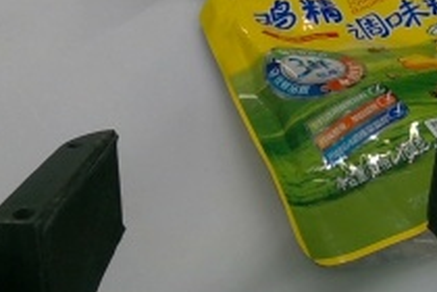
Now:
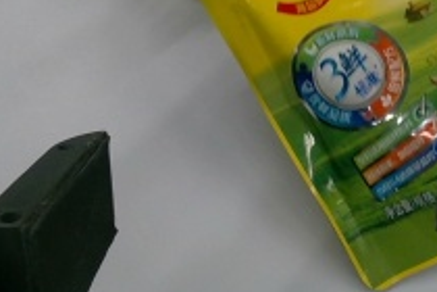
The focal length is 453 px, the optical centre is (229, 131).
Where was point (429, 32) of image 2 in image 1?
moved
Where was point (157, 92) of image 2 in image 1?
[128, 51]
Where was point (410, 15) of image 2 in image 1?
moved
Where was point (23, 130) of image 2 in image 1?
out of view
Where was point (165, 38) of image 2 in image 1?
[143, 0]
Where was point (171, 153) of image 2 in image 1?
[136, 111]
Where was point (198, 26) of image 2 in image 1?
out of view
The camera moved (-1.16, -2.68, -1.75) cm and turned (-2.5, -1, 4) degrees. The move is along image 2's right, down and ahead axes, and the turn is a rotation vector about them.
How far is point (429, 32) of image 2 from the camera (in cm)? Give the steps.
Same point in image 1: it moved, so can't triangulate
Depth by eye ≈ 17.2 cm
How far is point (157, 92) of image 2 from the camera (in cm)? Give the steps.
Same point in image 1: (128, 51)
Lens distortion: small
Corrected for the turn = (128, 51) rotated by (2.5, 1, -4) degrees = (129, 38)
Disparity in y = 38 - 92 = -54 px
Pixels from centre = 38 - 131 = -93 px
Depth = (focal length * move down - pixels from centre * move ahead) / disparity = (453 * (-2.68) - (-93) * (-1.75)) / (-54) = (-1214.04 - 162.75) / (-54) = -1376.79 / (-54) = 25.5 cm
